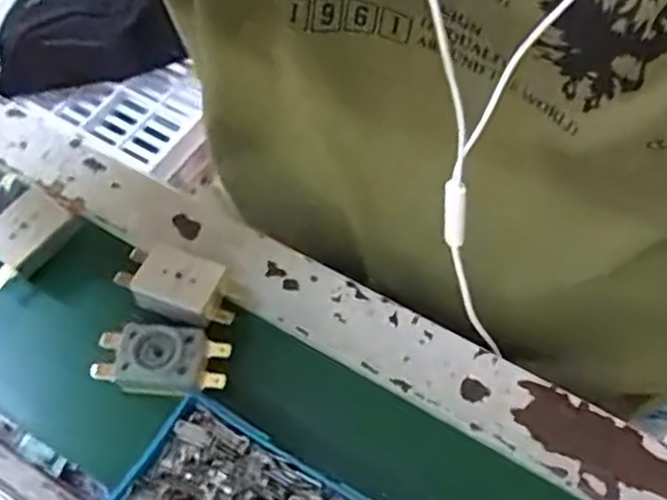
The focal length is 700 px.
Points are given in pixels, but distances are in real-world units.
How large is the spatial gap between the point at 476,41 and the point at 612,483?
191 millimetres

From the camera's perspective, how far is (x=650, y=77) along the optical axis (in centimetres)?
22.5

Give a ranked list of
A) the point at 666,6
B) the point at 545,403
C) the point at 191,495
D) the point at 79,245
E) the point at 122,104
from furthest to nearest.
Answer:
the point at 122,104, the point at 79,245, the point at 545,403, the point at 191,495, the point at 666,6

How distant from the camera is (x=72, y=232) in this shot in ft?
1.17

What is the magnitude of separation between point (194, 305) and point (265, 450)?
0.249 feet

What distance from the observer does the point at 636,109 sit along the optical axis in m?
0.24

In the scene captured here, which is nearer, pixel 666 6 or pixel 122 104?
pixel 666 6

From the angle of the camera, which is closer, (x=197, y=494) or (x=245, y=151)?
(x=197, y=494)

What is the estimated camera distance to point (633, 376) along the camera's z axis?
14.12 inches

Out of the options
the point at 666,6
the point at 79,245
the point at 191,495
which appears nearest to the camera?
the point at 666,6

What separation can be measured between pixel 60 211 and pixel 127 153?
12.99 inches

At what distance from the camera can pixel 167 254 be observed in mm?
335

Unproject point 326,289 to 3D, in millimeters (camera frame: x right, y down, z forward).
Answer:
(-3, 20, 345)

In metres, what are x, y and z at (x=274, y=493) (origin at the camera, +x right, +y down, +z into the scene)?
(-0.024, 0.099, 0.283)

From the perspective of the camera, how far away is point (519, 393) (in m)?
0.32

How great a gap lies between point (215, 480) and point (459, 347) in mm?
125

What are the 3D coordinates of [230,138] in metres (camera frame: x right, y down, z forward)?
(-0.057, -0.061, 0.382)

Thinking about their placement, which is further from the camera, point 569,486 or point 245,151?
point 245,151

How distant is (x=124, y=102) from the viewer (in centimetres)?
69.1

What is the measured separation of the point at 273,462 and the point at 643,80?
0.20 m

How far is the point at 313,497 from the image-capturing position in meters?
0.28

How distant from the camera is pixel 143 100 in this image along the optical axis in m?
0.69

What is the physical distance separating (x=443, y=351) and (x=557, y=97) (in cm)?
13.0
